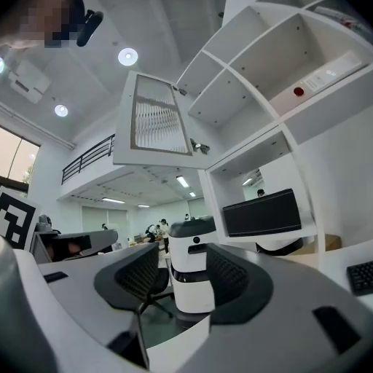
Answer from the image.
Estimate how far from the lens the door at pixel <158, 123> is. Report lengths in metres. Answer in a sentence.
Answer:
Seen from the camera, the door at pixel <158, 123> lies at a depth of 0.364 m.
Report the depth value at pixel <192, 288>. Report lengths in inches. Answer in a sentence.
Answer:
From the viewpoint of this photo, pixel <192, 288> is 26.5 in away.
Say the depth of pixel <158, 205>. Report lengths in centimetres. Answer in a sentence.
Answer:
Measured from the camera, pixel <158, 205> is 618.0 cm away.
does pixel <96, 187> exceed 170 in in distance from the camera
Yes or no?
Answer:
No
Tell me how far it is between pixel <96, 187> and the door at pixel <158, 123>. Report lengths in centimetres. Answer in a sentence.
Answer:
A straight line from pixel <96, 187> to the door at pixel <158, 123> would be 397.2 cm long.
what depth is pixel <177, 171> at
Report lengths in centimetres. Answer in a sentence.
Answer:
Pixel <177, 171> sits 334.0 cm from the camera.
